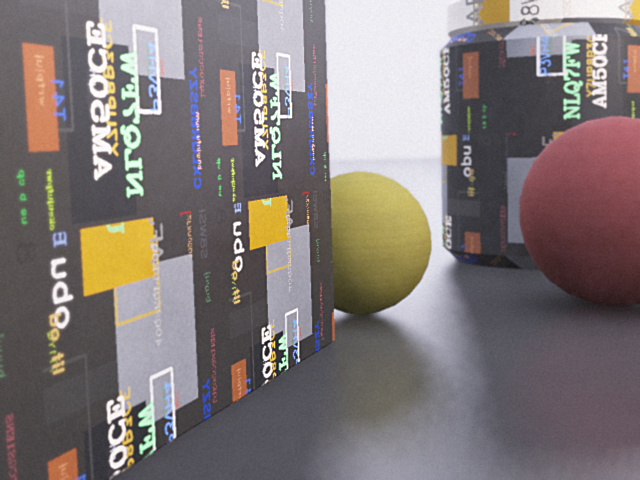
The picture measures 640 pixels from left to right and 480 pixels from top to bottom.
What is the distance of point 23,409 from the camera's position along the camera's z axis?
12.6 centimetres

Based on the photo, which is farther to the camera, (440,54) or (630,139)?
(440,54)

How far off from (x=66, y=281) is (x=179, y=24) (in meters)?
0.054

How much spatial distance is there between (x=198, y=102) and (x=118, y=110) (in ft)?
0.088

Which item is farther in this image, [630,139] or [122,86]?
[630,139]

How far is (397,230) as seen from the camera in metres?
0.261

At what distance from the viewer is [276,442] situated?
0.534 feet

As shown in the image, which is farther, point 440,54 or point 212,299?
point 440,54

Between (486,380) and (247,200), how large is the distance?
64 millimetres

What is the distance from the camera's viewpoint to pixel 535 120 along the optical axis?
0.351 metres

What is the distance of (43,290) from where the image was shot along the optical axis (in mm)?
130

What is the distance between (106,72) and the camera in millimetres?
143

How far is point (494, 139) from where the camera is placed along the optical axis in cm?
35.9

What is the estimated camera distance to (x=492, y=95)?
14.09 inches

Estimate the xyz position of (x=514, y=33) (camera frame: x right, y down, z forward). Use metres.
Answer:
(0.074, -0.078, 0.353)

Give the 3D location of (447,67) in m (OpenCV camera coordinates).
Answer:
(0.052, -0.070, 0.379)

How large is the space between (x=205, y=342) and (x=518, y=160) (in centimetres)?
21.1
